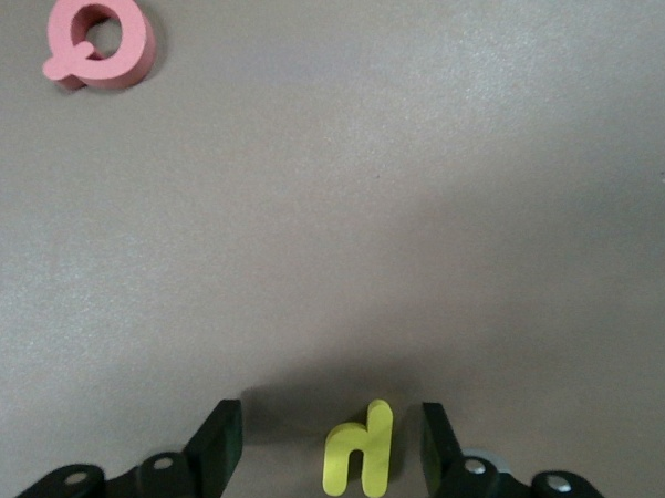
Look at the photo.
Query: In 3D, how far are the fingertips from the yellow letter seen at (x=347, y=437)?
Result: 0.7 inches
